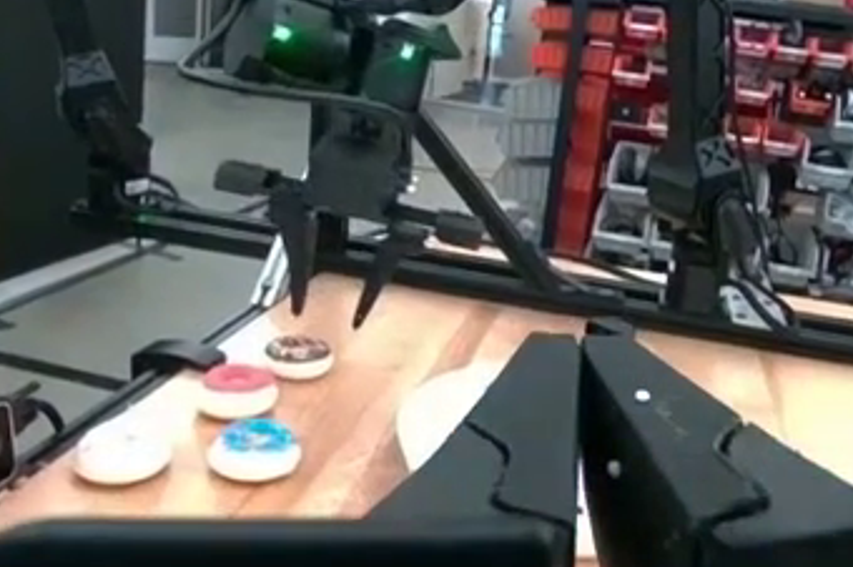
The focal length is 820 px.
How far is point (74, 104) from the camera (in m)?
0.774
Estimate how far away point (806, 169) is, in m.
2.102
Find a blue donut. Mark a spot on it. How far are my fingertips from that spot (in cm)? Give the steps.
Where the fingertips would meet: at (572, 350), depth ≈ 10.9 cm
Blue donut: at (254, 435), depth ≈ 45.9 cm
Ahead = object depth − fingertip depth = 45.9 − 10.9 = 35.0 cm
Right of the fingertips ≈ -14.6 cm
Down from the fingertips ≈ 10.8 cm
Straight-line distance = √(ahead² + right² + down²) = √(35.0² + (-14.6)² + 10.8²) = 39.4 cm
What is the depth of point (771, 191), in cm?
220.6
